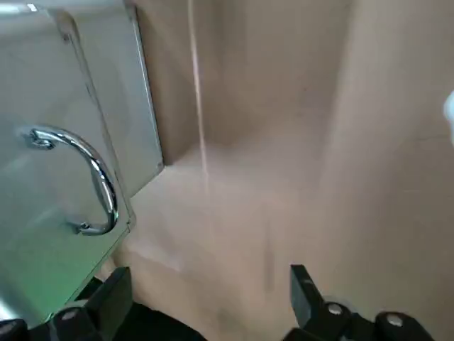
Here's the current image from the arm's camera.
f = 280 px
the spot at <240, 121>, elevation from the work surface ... 0.000 m
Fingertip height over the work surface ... 0.206 m
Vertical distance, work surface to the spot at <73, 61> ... 0.113 m
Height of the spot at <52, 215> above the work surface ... 0.203 m
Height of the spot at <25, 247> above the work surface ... 0.232 m
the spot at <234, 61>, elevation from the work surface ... 0.000 m
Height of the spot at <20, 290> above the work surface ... 0.253 m
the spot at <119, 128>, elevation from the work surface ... 0.072 m
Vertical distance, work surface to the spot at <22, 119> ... 0.184 m
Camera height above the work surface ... 0.283 m
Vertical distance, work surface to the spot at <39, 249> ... 0.225 m
